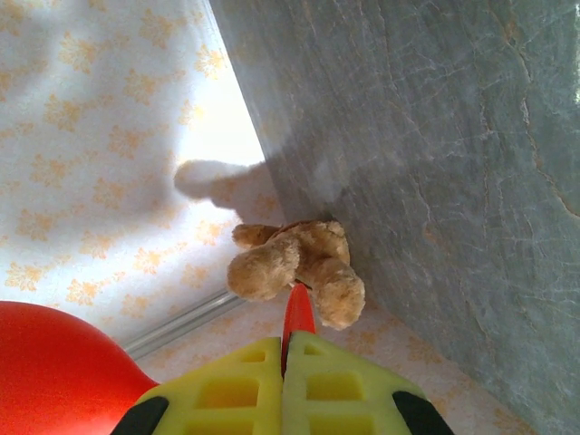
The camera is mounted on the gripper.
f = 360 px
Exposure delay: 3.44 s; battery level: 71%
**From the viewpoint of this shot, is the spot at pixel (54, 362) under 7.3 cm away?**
No.

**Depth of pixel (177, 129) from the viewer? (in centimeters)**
62.4 cm.

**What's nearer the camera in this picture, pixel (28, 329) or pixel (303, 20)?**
Pixel (28, 329).

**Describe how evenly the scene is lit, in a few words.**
Unevenly, with a bright patch and shadows

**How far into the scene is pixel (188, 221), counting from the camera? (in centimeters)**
68.2 cm.

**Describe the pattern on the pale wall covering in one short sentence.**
It has a repeating pattern of orange flowers on a whitish background.

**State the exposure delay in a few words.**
3.44 s

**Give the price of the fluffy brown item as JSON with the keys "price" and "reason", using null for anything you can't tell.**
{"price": null, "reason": "The price can't be told from the photo."}

